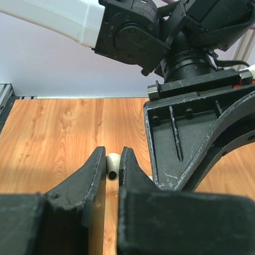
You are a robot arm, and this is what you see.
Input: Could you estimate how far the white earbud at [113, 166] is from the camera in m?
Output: 0.106
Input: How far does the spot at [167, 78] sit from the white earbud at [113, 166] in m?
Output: 0.164
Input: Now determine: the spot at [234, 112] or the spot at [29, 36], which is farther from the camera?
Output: spot at [29, 36]
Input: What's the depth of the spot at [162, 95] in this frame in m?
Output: 0.209
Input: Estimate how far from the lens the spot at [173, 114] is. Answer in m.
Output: 0.197
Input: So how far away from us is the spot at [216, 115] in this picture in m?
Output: 0.194
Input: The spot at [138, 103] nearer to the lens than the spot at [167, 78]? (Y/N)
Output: N.
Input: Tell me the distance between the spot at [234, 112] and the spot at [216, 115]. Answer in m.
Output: 0.015
